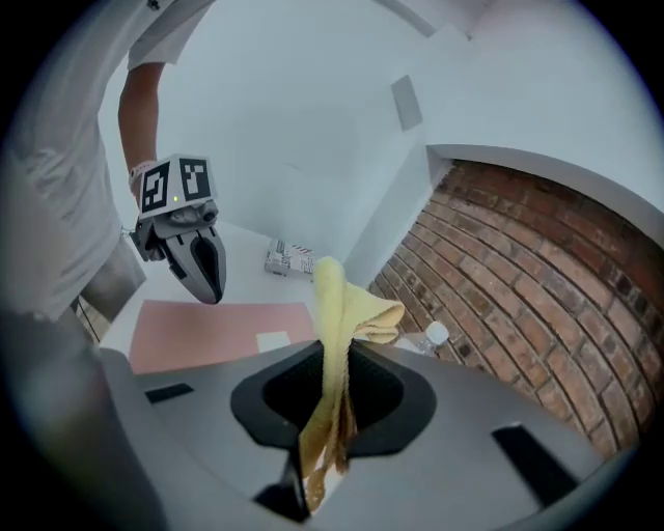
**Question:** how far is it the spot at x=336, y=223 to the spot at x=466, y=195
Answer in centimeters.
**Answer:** Around 57.0 cm, point to point.

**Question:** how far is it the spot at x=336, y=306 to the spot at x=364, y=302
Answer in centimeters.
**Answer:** Around 2.1 cm, point to point.

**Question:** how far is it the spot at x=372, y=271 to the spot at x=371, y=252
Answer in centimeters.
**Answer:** Around 11.3 cm, point to point.

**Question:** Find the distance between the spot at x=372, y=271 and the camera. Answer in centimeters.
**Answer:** About 80.1 cm.

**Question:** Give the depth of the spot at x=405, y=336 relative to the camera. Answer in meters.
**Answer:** Approximately 0.251 m.

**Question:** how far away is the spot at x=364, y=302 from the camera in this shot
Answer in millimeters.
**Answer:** Approximately 112 mm.

